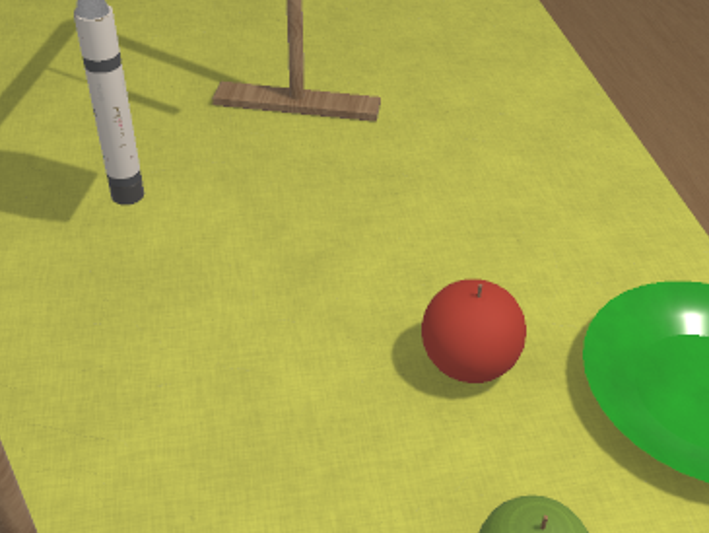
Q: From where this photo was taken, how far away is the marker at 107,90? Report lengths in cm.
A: Approximately 38.9 cm
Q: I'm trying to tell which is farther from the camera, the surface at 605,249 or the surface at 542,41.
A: The surface at 542,41
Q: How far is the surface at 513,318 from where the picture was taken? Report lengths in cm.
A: Approximately 58.5 cm
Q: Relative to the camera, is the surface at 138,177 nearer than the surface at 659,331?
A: Yes
